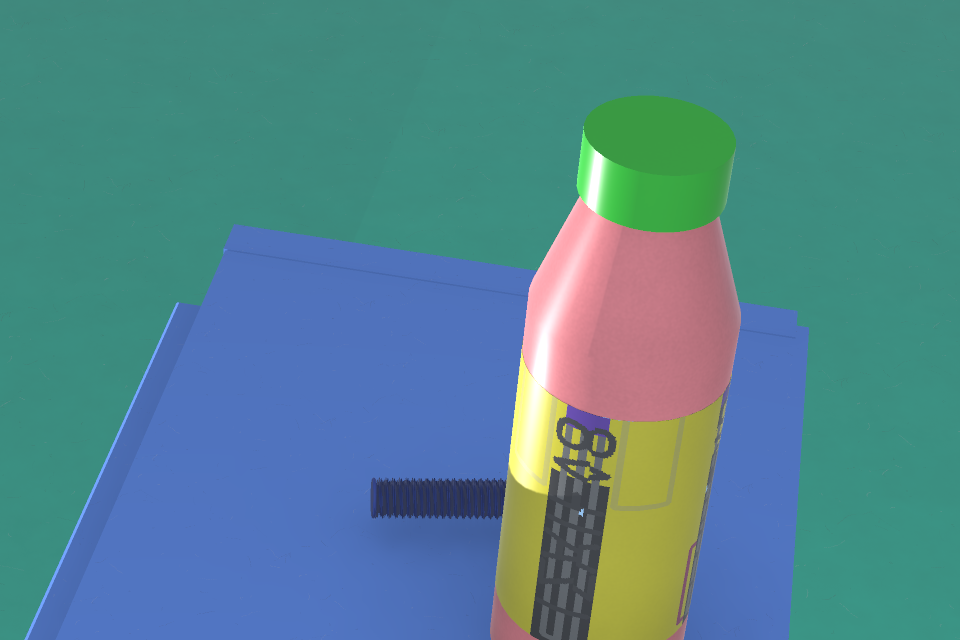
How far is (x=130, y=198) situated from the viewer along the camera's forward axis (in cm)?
302.7

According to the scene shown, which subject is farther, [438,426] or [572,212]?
[438,426]

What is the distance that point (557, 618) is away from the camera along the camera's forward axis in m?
0.512

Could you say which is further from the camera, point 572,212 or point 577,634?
point 577,634

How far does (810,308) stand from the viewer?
2952 mm

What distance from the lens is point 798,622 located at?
248.2cm

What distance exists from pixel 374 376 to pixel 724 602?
0.116m

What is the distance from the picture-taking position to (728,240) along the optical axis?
3062mm

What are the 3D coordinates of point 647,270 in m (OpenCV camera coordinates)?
(0.033, -0.010, 0.465)

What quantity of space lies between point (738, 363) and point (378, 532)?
12.1 centimetres

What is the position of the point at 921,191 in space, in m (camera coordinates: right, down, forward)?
(0.594, -0.173, 3.199)

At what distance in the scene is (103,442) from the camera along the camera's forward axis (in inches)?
103.42

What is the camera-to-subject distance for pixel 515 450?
0.504 meters

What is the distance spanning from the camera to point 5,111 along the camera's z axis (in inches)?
124.90

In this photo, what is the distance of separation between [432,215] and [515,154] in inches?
7.73

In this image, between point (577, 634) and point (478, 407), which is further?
point (478, 407)
